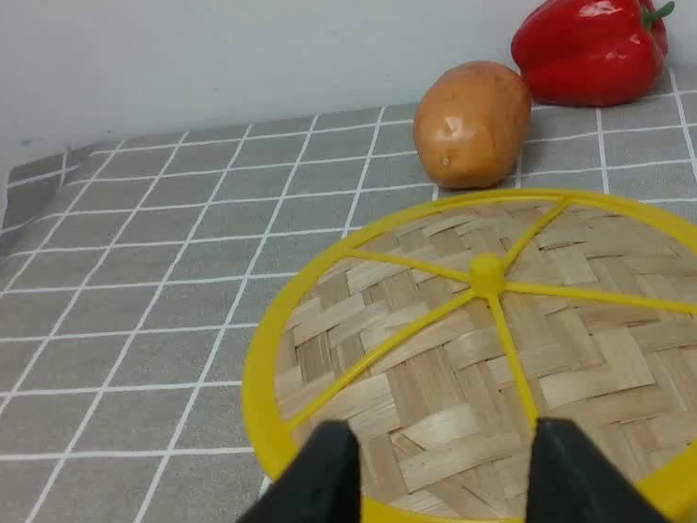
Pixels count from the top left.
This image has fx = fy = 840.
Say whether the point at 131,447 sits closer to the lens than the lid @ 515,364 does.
No
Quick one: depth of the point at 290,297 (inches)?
15.6 inches
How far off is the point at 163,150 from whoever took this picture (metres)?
0.601 metres
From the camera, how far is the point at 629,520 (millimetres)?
85 millimetres
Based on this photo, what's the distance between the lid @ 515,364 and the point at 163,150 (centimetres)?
36.5 centimetres
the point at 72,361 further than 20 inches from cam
No
